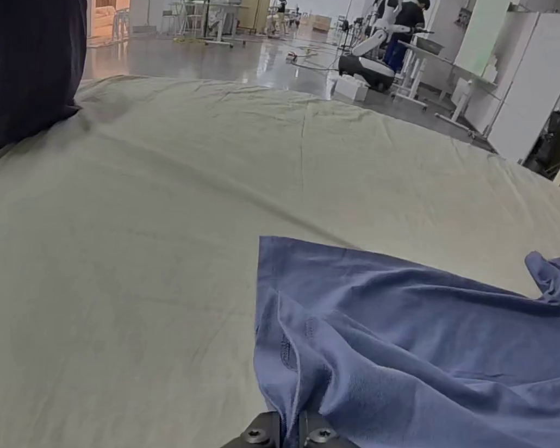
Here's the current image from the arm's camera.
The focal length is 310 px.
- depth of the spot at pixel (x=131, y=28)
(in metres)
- Depth: 5.243 m.
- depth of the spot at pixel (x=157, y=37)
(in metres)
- Depth: 5.133 m.
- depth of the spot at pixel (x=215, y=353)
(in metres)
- Depth: 0.234 m.
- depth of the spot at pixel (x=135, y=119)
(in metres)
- Depth: 0.598 m.
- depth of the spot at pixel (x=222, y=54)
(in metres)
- Depth: 4.161 m.
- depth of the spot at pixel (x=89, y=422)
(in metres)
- Depth: 0.166 m.
